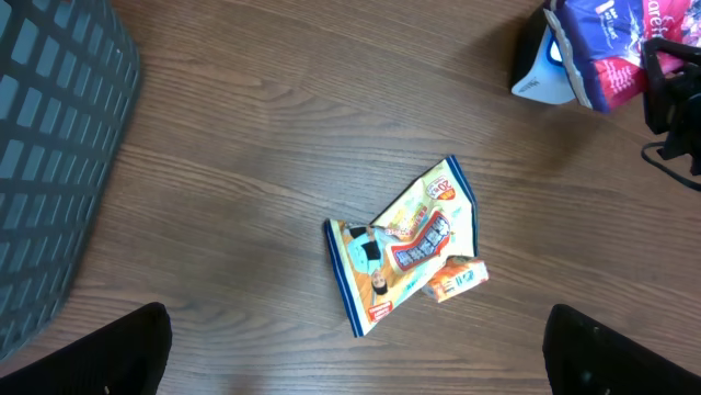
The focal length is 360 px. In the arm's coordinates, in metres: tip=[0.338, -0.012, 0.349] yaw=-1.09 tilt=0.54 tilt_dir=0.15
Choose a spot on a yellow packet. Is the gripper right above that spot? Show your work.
Yellow packet: pixel (390, 252)
Spot straight below the gripper: (295, 239)
Error right in the image ≈ 0.108 m
Error up in the image ≈ -0.013 m
Image right, in the arm's axes = (cos(yaw), sin(yaw)) = (cos(-1.09), sin(-1.09)) = (0.462, -0.887)
Image up, in the arm's axes = (-sin(yaw), cos(yaw)) = (0.887, 0.462)
Move = error right · image right + error up · image up = 0.108 · (0.462, -0.887) + (-0.013) · (0.887, 0.462) = (0.038, -0.102) m
New position = tip + move = (0.338, -0.012) + (0.038, -0.102) = (0.376, -0.114) m
Length of the move = √(0.038² + (-0.102)²) = 0.109 m
Lined up (within 0.02 m)? 0.109 ≥ 0.02, so no
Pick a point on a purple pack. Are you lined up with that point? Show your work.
Purple pack: pixel (602, 27)
Spot straight below the gripper: (295, 239)
Error right in the image ≈ 0.278 m
Error up in the image ≈ 0.211 m
Image right, in the arm's axes = (cos(yaw), sin(yaw)) = (cos(-1.09), sin(-1.09)) = (0.462, -0.887)
Image up, in the arm's axes = (-sin(yaw), cos(yaw)) = (0.887, 0.462)
Move = error right · image right + error up · image up = 0.278 · (0.462, -0.887) + 0.211 · (0.887, 0.462) = (0.316, -0.149) m
New position = tip + move = (0.338, -0.012) + (0.316, -0.149) = (0.654, -0.161) m
Length of the move = √(0.316² + (-0.149)²) = 0.349 m
Lined up (within 0.02 m)? 0.349 ≥ 0.02, so no
